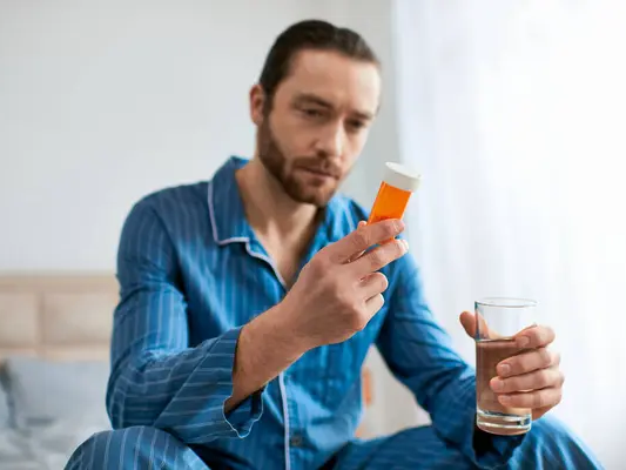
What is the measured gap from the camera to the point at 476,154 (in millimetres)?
2260

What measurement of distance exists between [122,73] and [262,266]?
189 cm

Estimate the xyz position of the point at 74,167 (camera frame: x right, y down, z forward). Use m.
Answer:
(-0.92, -0.26, 2.89)

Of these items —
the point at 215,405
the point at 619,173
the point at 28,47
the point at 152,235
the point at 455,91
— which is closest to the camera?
the point at 215,405

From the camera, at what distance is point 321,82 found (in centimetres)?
139

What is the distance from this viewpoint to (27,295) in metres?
2.68

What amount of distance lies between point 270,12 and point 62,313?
155 cm

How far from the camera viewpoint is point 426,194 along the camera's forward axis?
8.38 feet

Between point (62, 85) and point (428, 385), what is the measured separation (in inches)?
83.4

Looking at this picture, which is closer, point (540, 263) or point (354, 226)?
point (354, 226)

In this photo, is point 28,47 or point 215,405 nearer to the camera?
point 215,405

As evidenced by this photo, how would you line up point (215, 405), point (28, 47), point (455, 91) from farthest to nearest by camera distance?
point (28, 47) > point (455, 91) > point (215, 405)

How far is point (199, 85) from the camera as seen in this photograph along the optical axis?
10.3 ft

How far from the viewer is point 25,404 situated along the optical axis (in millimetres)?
2327

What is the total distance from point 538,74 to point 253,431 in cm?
122

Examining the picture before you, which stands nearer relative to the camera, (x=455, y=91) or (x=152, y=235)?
(x=152, y=235)

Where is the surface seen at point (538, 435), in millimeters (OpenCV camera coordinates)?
(344, 305, 1147)

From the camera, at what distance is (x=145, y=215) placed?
1332 millimetres

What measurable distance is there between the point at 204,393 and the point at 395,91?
2169 millimetres

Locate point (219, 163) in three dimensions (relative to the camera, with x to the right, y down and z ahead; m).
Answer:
(-0.39, -0.30, 3.13)

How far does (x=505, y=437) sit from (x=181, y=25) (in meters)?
2.44

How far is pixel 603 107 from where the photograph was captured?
173cm

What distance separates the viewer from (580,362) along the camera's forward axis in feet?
5.93
